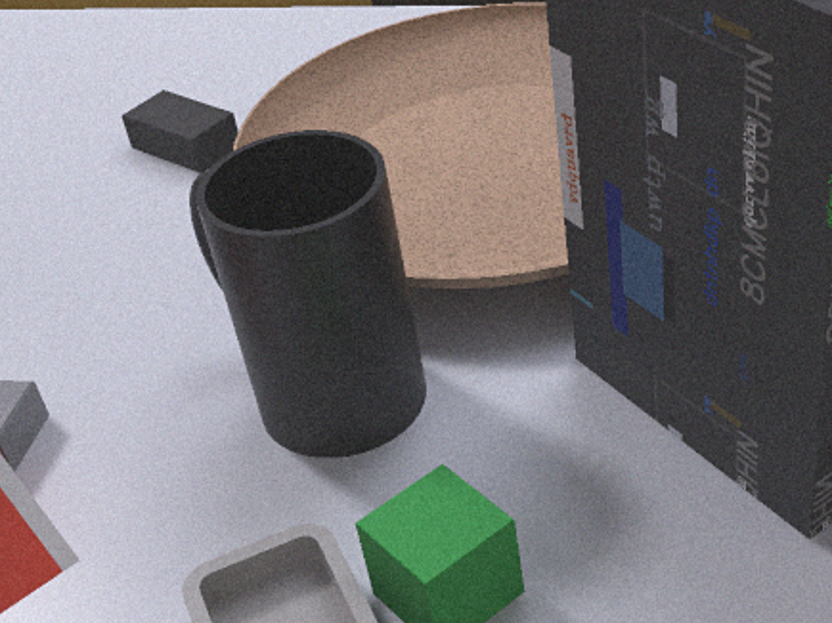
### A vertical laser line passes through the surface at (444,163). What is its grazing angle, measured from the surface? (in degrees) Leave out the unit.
90

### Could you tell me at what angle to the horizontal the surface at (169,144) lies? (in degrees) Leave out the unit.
89

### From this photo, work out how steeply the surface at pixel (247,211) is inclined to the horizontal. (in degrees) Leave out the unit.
90

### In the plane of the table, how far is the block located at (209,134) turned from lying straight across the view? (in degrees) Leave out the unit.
39

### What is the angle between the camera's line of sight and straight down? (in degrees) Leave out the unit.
52

